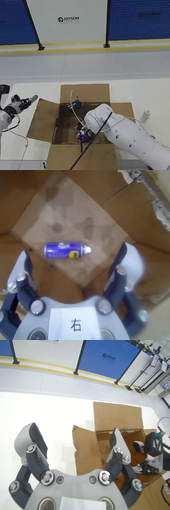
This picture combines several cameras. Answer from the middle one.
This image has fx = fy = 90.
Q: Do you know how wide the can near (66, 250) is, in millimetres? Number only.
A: 42
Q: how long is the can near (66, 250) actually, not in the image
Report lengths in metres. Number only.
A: 0.121
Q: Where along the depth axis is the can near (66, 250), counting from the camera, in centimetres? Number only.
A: 21.9
